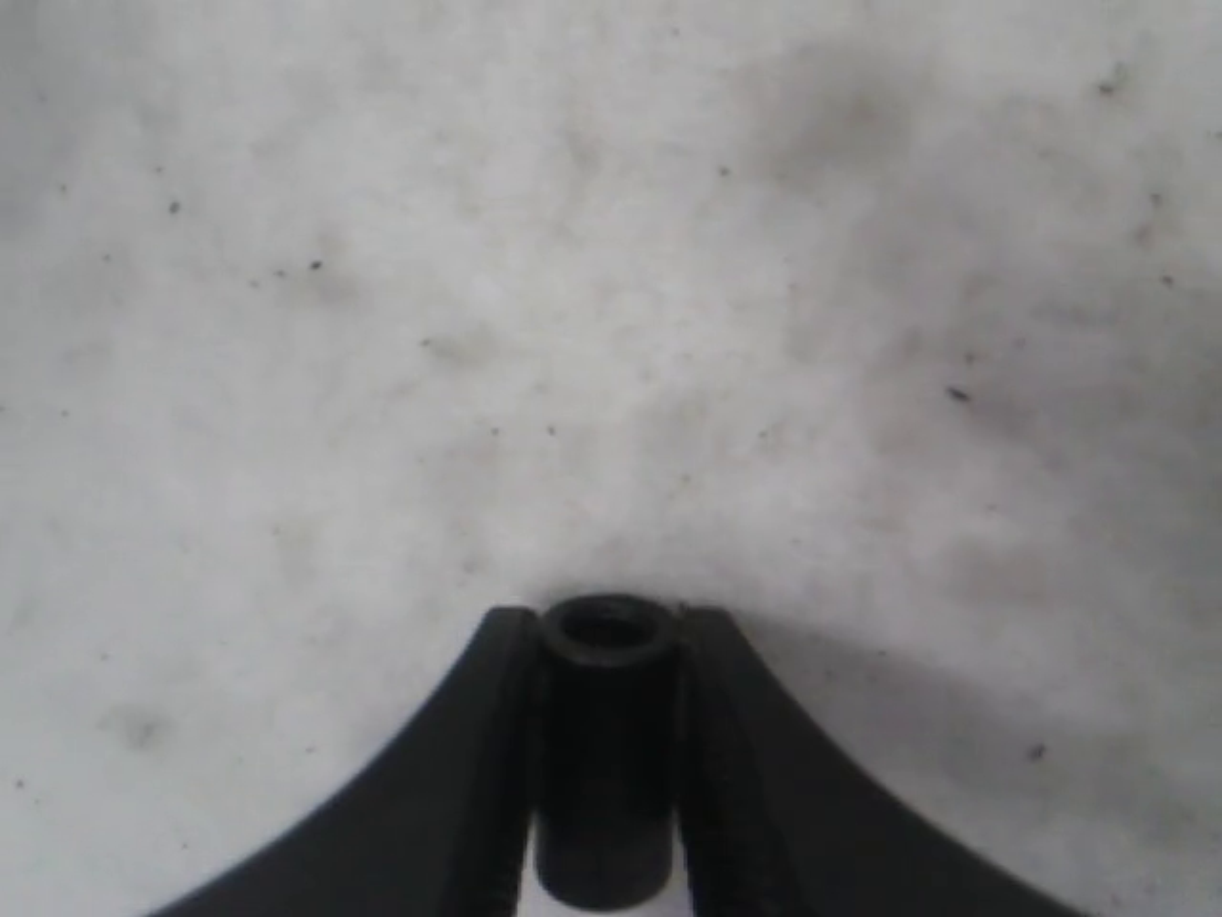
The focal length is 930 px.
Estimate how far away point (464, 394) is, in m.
0.124
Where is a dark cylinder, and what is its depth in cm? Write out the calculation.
Pixel: (604, 835)
Edges: (543, 751), (673, 755)
Span in the image = √((673 − 543)² + (755 − 751)²) = 130 px
Real span ≈ 1.5 cm
Distance = focal length × real span / span in the image = 930 × 1.5 / 130 = 10.7 cm
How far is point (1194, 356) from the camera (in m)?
0.100
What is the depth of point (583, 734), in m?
0.104
